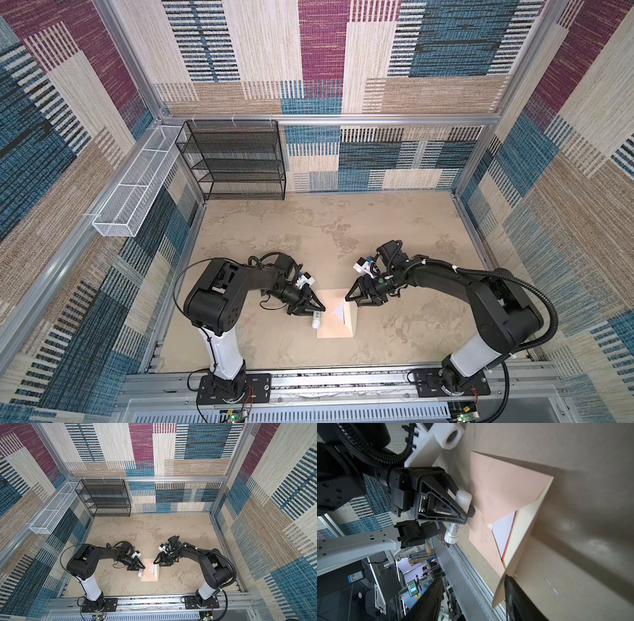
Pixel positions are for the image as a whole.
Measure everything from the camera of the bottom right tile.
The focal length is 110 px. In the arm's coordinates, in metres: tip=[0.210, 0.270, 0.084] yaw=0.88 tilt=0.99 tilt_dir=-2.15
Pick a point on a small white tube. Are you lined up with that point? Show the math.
Small white tube: pixel (452, 532)
Where the gripper would land if it went straight down: (523, 548)
Gap right in the picture ≈ -0.101 m
Gap up in the picture ≈ -0.025 m (as if seen from straight overhead; perspective puts the point's pixel above the landing spot)
Picture right, in the arm's axes = (cos(yaw), sin(yaw)) = (cos(0.88), sin(0.88)) = (0.637, 0.771)
Picture up, in the arm's axes = (-sin(yaw), cos(yaw)) = (-0.771, 0.637)
Move = gap right * picture right + gap up * picture up = -0.101 * (0.637, 0.771) + (-0.025) * (-0.771, 0.637) = (-0.045, -0.094) m
Target = tip + move = (0.210, 0.270) + (-0.045, -0.094) = (0.165, 0.176) m
Distance to move = sqrt((-0.045)^2 + (-0.094)^2) = 0.104 m
Lined up (within 0.02 m)? 0.104 >= 0.02, so no
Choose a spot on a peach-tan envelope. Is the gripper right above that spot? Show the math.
Peach-tan envelope: pixel (497, 491)
Where the gripper would land if it went straight down: (523, 548)
Gap right in the picture ≈ -0.046 m
Gap up in the picture ≈ 0.051 m
Picture right, in the arm's axes = (cos(yaw), sin(yaw)) = (cos(0.88), sin(0.88)) = (0.637, 0.771)
Picture up, in the arm's axes = (-sin(yaw), cos(yaw)) = (-0.771, 0.637)
Move = gap right * picture right + gap up * picture up = -0.046 * (0.637, 0.771) + 0.051 * (-0.771, 0.637) = (-0.069, -0.003) m
Target = tip + move = (0.210, 0.270) + (-0.069, -0.003) = (0.141, 0.267) m
Distance to move = sqrt((-0.069)^2 + (-0.003)^2) = 0.069 m
Lined up (within 0.02 m)? 0.069 >= 0.02, so no
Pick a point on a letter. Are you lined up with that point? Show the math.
Letter: pixel (504, 532)
Where the gripper would land if it went straight down: (523, 548)
Gap right in the picture ≈ -0.028 m
Gap up in the picture ≈ 0.004 m
Picture right, in the arm's axes = (cos(yaw), sin(yaw)) = (cos(0.88), sin(0.88)) = (0.637, 0.771)
Picture up, in the arm's axes = (-sin(yaw), cos(yaw)) = (-0.771, 0.637)
Move = gap right * picture right + gap up * picture up = -0.028 * (0.637, 0.771) + 0.004 * (-0.771, 0.637) = (-0.021, -0.019) m
Target = tip + move = (0.210, 0.270) + (-0.021, -0.019) = (0.189, 0.251) m
Distance to move = sqrt((-0.021)^2 + (-0.019)^2) = 0.028 m
Lined up (within 0.02 m)? 0.028 >= 0.02, so no
